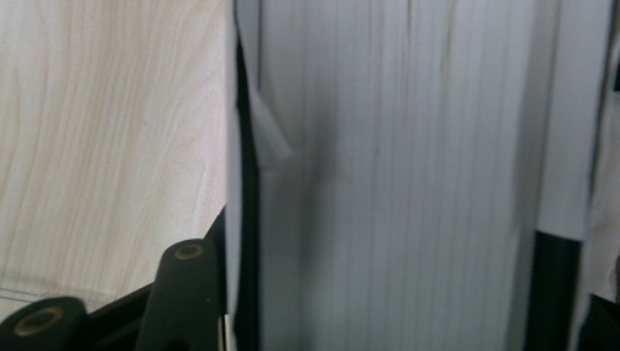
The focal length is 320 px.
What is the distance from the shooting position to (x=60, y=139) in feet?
0.758

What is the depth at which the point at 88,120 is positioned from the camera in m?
0.232

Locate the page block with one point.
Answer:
(402, 183)

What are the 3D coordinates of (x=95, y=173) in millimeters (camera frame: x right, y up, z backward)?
(-159, 2, -234)

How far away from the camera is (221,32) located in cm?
23.6

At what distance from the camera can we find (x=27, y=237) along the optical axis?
0.232 m

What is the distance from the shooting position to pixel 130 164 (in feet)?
0.771

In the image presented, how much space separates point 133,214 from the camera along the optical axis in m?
0.236

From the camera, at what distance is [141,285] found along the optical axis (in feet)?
0.781

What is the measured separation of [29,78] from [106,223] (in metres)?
0.117

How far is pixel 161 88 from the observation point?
0.770ft

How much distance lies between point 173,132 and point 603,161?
381mm

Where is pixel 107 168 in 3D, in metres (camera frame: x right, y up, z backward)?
(-0.151, 0.005, -0.234)

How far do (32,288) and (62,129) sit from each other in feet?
0.394

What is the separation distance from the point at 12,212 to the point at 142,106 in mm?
122
